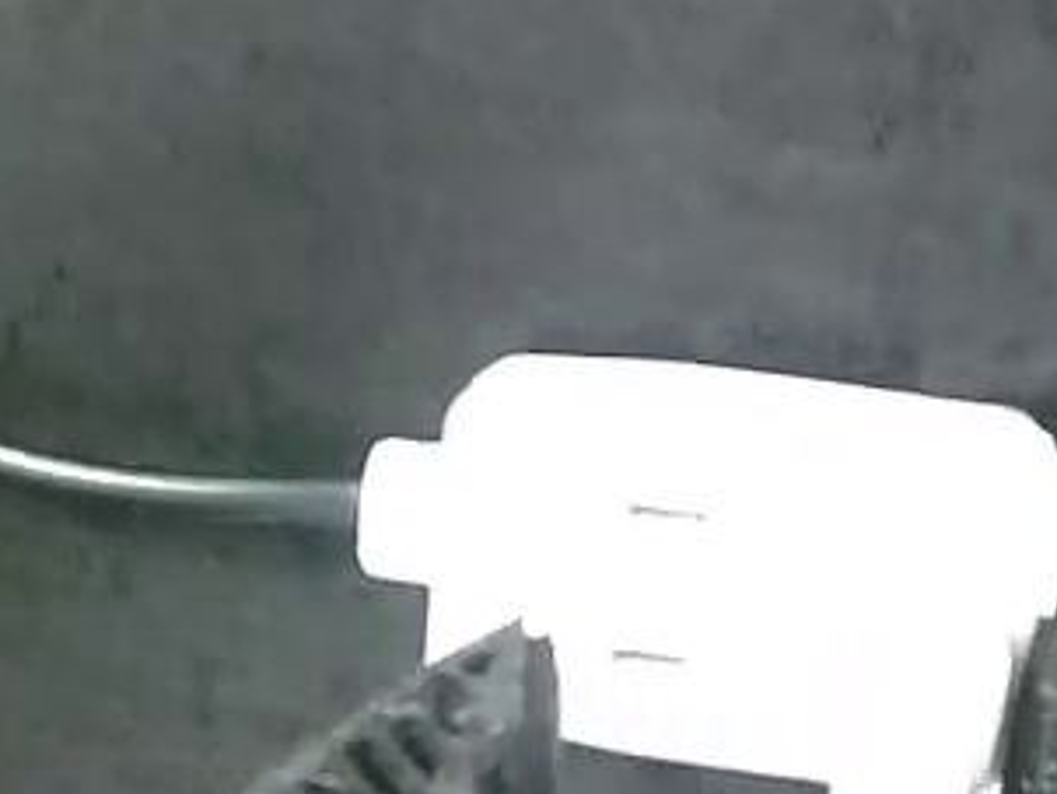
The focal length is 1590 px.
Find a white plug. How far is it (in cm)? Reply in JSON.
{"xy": [792, 578], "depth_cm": 12.4}
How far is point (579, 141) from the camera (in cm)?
13.4
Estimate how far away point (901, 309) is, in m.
0.134
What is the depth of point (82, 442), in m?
0.145
